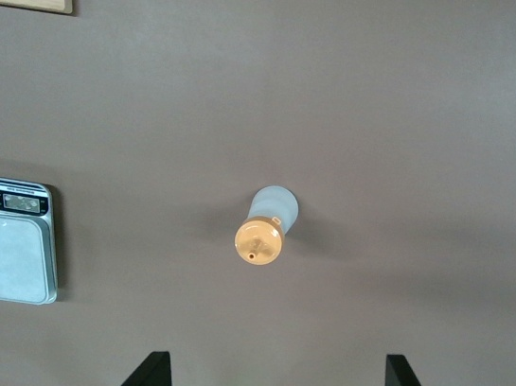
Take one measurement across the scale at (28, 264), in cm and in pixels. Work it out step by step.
Actual size: about 19.7 cm
Edge pixels: (28, 182), (28, 303)
Size in pixels = 303 - 182 = 121 px
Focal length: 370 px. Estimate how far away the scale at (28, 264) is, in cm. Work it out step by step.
Distance from the camera = focal length * actual size / size in pixels = 370 * 19.7 / 121 = 60.2 cm
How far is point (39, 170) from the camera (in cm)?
55.8
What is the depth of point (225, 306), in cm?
61.4
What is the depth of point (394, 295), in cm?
59.3
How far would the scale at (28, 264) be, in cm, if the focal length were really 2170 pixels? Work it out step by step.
Distance from the camera = focal length * actual size / size in pixels = 2170 * 19.7 / 121 = 353.3 cm
